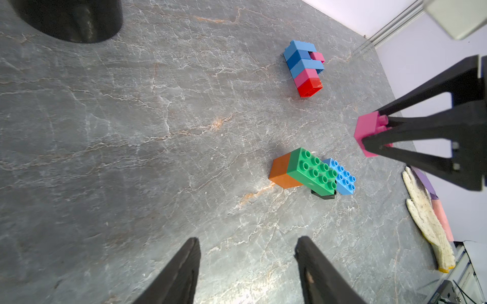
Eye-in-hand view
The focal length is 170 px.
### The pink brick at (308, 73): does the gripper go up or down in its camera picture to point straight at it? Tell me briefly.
Camera frame says up.

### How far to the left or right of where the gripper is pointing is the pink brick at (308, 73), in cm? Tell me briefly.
It comes to 11.7 centimetres to the right.

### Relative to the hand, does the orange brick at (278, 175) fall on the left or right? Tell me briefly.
Hmm, right.

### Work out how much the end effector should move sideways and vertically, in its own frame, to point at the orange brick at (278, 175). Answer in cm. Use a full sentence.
The gripper should go 4.4 centimetres to the right and 4.5 centimetres down.

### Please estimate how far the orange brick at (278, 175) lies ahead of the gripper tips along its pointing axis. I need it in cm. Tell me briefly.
12.8 centimetres along the approach axis.

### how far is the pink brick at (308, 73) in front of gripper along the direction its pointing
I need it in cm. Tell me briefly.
28.1 centimetres along the approach axis.

